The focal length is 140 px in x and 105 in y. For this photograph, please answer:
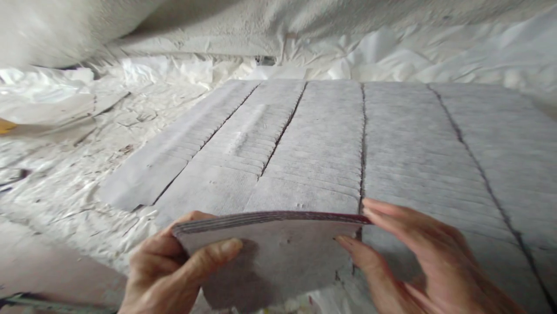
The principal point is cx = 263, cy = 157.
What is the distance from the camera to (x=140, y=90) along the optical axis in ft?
2.221

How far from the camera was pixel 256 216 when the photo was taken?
0.113 m

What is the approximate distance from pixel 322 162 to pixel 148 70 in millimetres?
1029

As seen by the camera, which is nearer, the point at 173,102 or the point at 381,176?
the point at 381,176

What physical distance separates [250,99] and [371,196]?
438 millimetres

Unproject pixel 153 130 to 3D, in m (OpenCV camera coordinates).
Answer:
(-0.348, -0.112, 0.444)

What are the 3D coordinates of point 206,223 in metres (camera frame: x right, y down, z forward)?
(-0.045, 0.069, 0.110)

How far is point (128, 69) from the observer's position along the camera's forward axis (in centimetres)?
76.6

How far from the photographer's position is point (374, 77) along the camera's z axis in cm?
46.1

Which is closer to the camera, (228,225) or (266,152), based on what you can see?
(228,225)

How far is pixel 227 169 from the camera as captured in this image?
0.884ft

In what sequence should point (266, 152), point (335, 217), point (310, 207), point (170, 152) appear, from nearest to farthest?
point (335, 217), point (310, 207), point (266, 152), point (170, 152)

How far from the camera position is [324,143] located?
0.286 m

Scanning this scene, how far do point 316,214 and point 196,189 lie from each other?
0.718 ft

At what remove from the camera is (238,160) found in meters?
0.280

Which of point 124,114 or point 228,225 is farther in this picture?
point 124,114

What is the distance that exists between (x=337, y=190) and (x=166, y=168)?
0.333 meters

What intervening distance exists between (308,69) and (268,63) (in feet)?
0.535

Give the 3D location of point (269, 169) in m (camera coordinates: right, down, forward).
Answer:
(0.012, 0.029, 0.262)

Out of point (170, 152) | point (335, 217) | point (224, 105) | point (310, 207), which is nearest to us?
point (335, 217)

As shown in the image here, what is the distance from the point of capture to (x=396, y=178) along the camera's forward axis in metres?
0.225

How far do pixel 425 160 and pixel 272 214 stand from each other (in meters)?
0.305

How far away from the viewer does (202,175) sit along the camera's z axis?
27.0 centimetres
